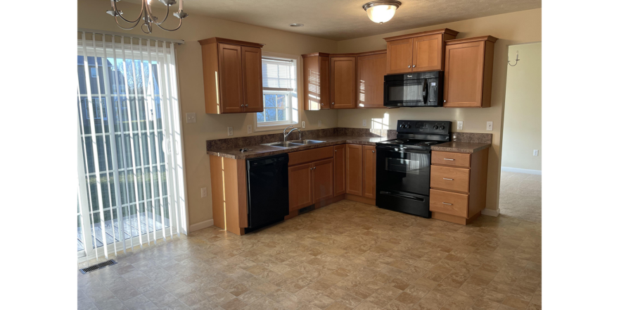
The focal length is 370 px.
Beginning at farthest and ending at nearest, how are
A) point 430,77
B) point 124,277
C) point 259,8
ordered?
point 430,77, point 259,8, point 124,277

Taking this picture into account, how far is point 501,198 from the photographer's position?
527 cm

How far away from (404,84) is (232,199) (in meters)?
2.54

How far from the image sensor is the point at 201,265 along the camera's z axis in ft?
10.7

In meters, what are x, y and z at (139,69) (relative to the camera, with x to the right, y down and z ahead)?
(-1.62, -0.82, 3.54)

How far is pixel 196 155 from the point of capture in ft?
13.4

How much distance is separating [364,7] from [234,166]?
2087 mm

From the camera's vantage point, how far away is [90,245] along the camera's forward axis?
3.37 meters

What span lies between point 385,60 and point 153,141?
3097 mm

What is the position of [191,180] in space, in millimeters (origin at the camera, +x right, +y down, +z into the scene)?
(-1301, 284, 4098)

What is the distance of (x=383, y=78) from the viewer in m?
5.04

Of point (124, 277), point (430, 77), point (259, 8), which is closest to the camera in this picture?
point (124, 277)

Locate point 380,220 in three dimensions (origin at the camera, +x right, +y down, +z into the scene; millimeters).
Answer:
(849, 774, 4410)

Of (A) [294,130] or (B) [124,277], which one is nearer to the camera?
(B) [124,277]

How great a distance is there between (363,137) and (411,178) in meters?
1.31

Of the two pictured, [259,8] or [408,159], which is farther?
[408,159]

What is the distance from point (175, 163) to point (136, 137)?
51 centimetres

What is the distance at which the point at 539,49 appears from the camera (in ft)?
21.4

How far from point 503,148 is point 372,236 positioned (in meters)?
4.66

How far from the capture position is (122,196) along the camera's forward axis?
3.52 metres

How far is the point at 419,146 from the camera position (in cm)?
436

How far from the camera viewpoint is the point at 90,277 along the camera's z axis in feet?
10.1

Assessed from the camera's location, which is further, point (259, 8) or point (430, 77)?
point (430, 77)
